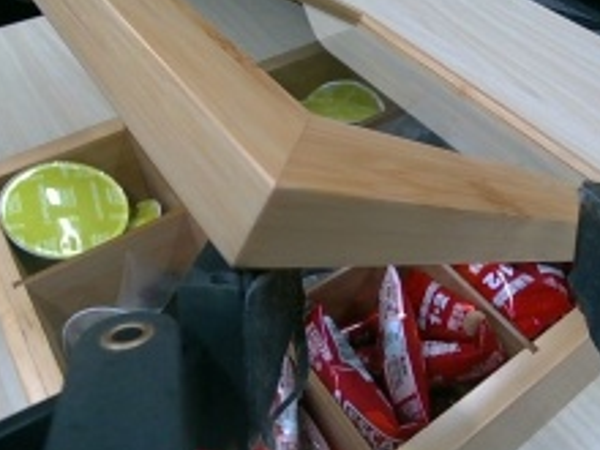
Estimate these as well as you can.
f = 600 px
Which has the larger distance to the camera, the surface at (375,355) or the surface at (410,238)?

The surface at (375,355).

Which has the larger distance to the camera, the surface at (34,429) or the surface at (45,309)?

The surface at (45,309).

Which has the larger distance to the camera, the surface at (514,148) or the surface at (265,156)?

The surface at (514,148).

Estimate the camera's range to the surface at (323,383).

214mm.

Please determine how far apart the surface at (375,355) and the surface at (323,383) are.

25mm.

